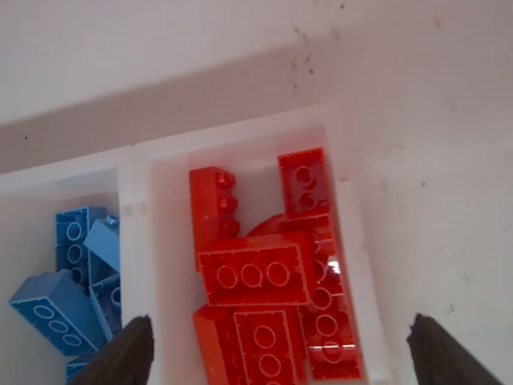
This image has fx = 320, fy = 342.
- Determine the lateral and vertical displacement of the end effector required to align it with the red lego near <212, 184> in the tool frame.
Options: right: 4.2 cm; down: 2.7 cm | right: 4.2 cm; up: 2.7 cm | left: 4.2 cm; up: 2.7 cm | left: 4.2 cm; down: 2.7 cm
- left: 4.2 cm; down: 2.7 cm
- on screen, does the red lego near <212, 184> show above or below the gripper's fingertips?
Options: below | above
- above
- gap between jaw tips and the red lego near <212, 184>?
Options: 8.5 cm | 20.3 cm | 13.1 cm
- 13.1 cm
